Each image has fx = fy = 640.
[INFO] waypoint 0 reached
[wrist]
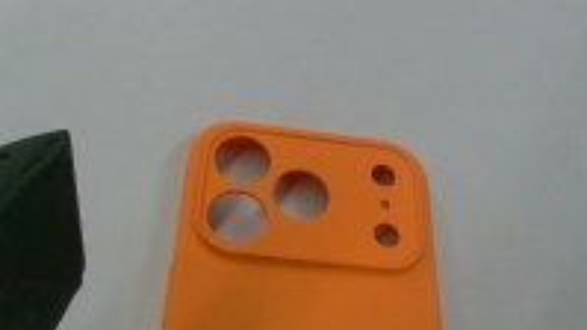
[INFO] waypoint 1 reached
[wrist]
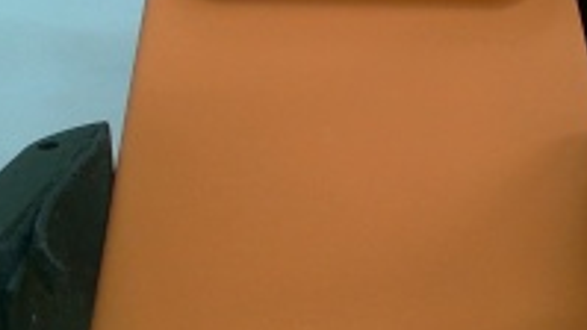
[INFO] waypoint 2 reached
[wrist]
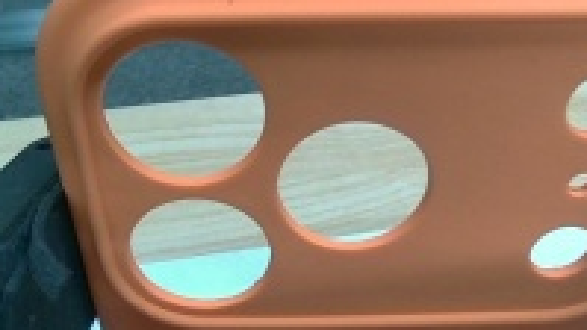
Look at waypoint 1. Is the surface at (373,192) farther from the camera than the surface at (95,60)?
No
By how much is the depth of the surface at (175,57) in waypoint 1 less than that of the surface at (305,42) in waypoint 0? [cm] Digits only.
14.4
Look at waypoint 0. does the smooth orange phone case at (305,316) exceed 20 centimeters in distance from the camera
No
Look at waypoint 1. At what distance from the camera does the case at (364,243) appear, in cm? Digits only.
8.5
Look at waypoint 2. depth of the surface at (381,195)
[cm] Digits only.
34.8
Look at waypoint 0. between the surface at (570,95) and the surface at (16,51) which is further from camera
surface at (570,95)
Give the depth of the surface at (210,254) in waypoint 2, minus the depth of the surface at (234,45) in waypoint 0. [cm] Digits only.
7.0
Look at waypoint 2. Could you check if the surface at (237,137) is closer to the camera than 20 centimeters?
No
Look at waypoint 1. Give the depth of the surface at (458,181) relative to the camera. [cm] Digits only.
8.8
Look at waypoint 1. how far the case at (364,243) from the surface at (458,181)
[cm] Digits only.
1.6
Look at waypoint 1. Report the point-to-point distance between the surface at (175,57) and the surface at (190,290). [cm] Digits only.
3.5
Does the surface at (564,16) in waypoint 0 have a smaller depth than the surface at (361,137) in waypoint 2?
Yes
